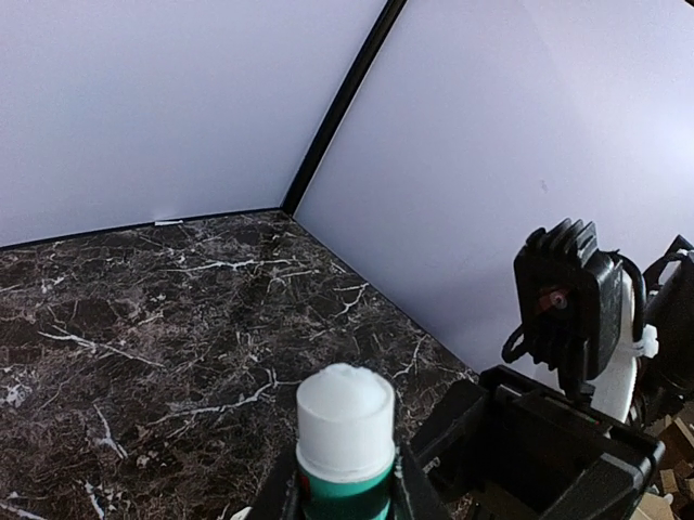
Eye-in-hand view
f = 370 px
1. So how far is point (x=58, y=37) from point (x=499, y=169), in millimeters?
795
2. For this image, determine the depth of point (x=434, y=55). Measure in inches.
28.7
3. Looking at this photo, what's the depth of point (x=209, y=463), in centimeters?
34.5
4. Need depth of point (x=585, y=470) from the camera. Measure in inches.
4.1
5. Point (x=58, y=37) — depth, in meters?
0.317
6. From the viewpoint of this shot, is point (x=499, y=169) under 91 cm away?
yes
